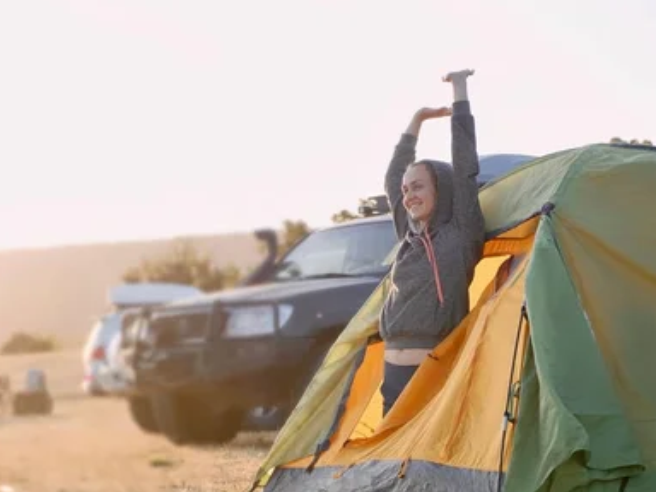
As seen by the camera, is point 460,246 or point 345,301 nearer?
point 460,246

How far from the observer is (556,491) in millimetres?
6161

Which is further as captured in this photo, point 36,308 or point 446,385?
point 36,308

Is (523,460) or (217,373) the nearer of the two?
(523,460)

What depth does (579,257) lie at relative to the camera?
668 cm

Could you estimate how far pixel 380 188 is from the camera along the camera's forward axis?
11.2m

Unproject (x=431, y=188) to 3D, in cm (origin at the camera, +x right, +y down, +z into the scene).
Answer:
(56, -31, 714)

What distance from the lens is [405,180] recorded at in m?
7.20

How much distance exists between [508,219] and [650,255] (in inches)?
31.5

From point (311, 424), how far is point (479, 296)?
1.28 m

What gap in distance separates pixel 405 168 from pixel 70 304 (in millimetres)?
72274

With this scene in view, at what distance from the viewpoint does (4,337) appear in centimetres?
6262

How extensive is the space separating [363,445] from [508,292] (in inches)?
46.0

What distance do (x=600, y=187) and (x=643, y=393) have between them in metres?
1.12

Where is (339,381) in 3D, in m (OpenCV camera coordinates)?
(0.06, 0.78, 7.63)

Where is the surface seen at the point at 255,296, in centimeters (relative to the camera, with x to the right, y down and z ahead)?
(-57, 40, 1048)

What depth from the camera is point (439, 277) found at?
23.2 feet

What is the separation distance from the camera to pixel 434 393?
23.1ft

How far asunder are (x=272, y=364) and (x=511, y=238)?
136 inches

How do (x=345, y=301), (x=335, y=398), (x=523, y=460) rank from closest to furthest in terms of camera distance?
(x=523, y=460), (x=335, y=398), (x=345, y=301)

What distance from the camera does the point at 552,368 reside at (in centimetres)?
626

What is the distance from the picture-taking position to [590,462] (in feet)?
20.1

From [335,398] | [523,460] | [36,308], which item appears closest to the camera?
[523,460]
